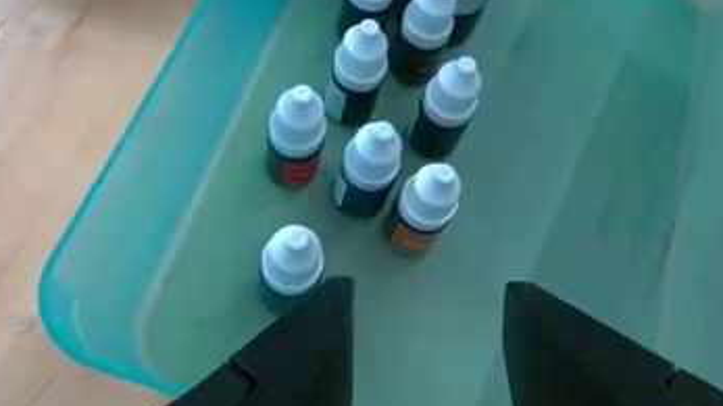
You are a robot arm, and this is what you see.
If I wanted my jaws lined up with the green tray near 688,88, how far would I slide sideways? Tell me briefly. 12.1 cm right, approximately.
